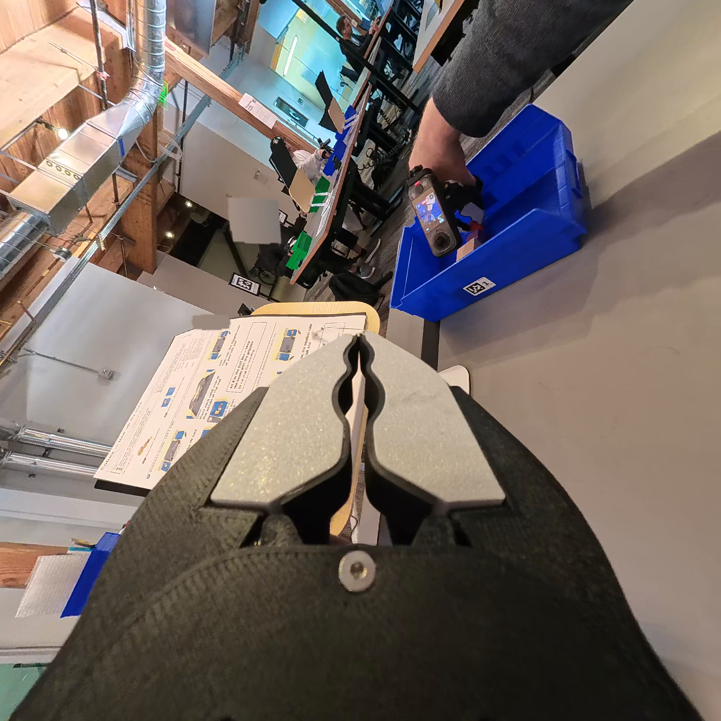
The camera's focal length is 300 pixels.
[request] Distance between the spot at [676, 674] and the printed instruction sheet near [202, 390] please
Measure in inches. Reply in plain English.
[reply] The estimated distance from the printed instruction sheet near [202, 390] to the spot at [676, 674] is 21.9 inches.
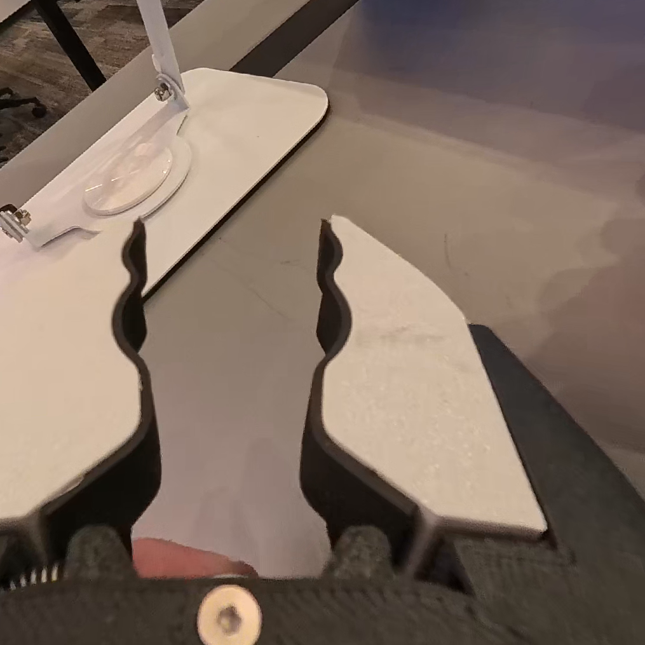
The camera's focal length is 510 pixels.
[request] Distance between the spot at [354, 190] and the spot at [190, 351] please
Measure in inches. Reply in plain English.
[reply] The estimated distance from the spot at [190, 351] to the spot at [354, 190] is 4.3 inches.
